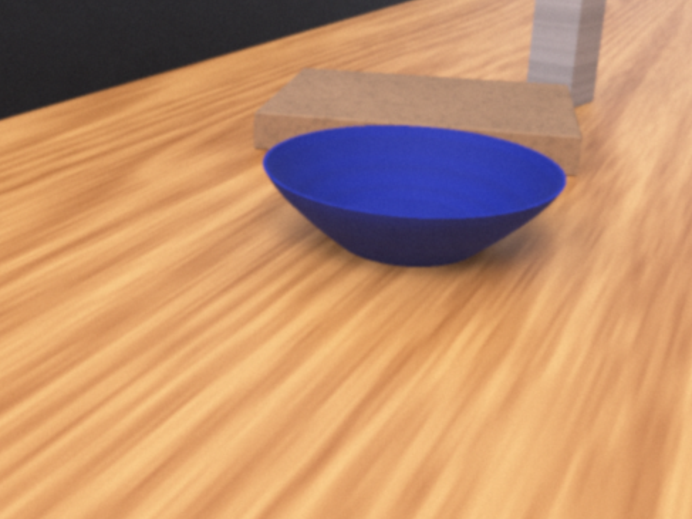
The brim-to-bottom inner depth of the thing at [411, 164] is 20 millimetres.
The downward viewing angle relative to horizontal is 24°.
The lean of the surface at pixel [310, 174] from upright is 44°.
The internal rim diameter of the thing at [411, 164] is 88 millimetres.
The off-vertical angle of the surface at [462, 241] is 44°.
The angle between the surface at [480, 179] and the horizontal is 45°.
